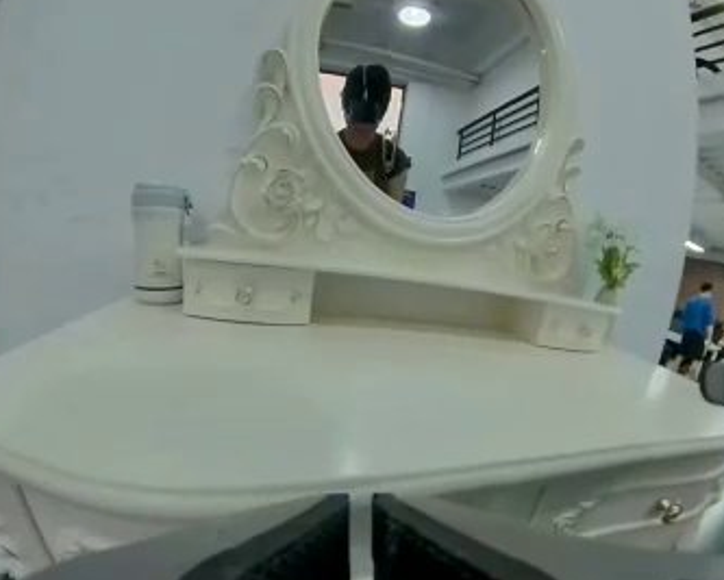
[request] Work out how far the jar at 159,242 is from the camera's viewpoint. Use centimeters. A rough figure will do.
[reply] 44 cm
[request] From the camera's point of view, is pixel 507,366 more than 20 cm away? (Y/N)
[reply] Y
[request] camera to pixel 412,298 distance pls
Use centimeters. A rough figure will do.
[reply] 56 cm
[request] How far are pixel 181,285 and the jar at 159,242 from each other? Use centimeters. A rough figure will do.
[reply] 7 cm
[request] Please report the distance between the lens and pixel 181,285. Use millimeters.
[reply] 462 mm
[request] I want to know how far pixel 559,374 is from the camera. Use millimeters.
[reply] 390 mm
